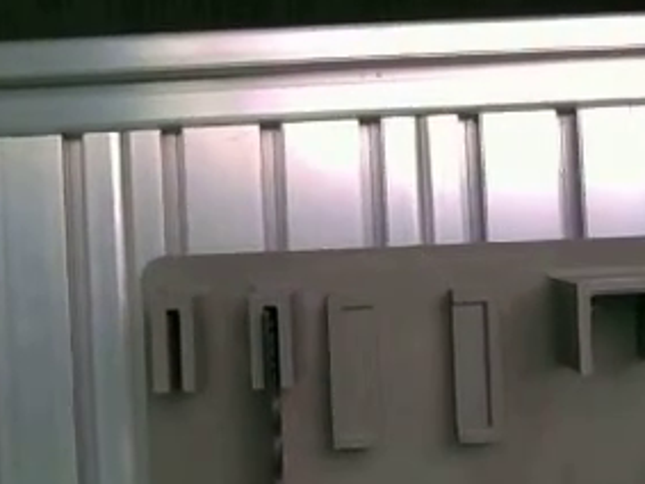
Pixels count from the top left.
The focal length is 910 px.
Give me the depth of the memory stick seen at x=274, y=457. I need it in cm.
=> Somewhere near 35.3 cm.
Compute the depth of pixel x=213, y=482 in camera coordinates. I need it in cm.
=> Depth: 35.8 cm.
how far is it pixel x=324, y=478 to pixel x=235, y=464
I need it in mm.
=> Roughly 35 mm in a straight line.
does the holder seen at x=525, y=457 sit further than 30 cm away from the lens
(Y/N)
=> Y
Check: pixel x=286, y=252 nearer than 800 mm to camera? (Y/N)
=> Y
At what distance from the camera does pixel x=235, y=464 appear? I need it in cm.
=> That's 35.8 cm.
